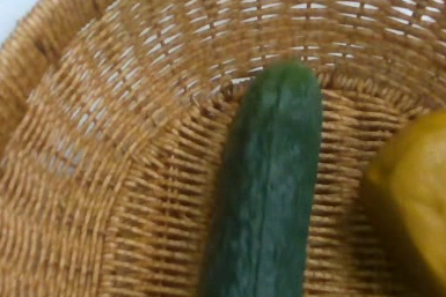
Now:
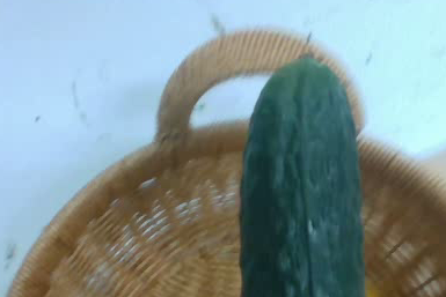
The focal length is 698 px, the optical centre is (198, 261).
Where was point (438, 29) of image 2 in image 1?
out of view
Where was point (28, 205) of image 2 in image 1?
out of view
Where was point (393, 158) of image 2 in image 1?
out of view
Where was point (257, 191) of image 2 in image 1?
moved
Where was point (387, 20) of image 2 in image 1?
out of view
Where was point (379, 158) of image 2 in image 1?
out of view
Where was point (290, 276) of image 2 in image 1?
moved
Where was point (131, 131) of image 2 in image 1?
out of view
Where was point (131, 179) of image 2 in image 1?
out of view
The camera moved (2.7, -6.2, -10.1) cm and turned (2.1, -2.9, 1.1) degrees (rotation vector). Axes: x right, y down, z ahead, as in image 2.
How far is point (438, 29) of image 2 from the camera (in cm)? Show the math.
In image 1: out of view, so can't triangulate
Estimated depth ≈ 47.0 cm
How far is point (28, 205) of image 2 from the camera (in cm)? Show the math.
In image 1: out of view, so can't triangulate
Estimated depth ≈ 48.2 cm
